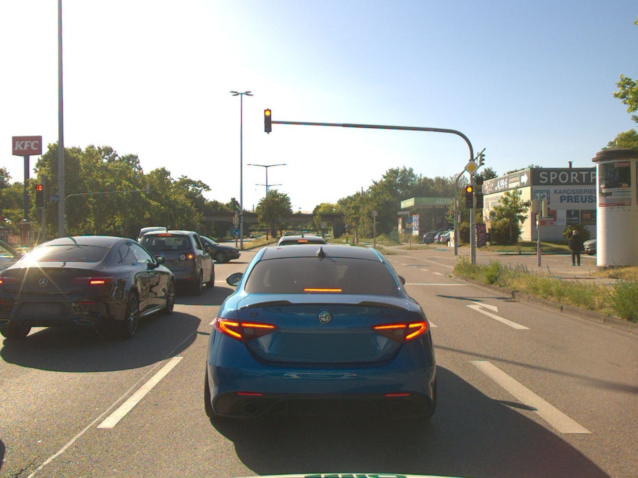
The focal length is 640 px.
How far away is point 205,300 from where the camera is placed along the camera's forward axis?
1511 centimetres

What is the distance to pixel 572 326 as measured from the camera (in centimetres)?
1140

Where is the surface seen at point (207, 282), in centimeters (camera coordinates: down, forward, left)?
(111, 1730, 300)

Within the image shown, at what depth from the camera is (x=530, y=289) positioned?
16.7m

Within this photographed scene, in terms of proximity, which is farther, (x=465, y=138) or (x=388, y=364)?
(x=465, y=138)

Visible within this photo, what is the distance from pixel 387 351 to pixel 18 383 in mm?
4158

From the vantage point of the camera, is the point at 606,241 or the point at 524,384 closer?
the point at 524,384

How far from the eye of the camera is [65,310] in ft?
27.3

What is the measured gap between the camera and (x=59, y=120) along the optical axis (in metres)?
25.3

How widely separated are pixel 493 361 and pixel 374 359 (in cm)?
388

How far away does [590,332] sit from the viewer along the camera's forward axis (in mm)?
10777

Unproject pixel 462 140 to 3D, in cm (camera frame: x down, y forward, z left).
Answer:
(-358, 2457, -548)

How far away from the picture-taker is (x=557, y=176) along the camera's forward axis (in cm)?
5524

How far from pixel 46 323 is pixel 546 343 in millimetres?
7002

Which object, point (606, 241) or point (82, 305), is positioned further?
point (606, 241)

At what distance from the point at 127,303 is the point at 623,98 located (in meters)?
23.1

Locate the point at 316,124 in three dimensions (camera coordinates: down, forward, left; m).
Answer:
(-4.19, 24.65, 0.10)

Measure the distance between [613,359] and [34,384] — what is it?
689 centimetres

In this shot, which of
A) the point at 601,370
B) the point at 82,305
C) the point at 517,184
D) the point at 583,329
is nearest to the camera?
the point at 601,370

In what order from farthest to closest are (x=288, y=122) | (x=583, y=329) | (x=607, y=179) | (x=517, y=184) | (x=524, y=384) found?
(x=517, y=184) > (x=288, y=122) > (x=607, y=179) > (x=583, y=329) > (x=524, y=384)

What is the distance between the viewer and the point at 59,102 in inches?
1001

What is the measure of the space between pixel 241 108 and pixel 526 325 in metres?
52.8

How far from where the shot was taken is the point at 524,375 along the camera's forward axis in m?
7.14
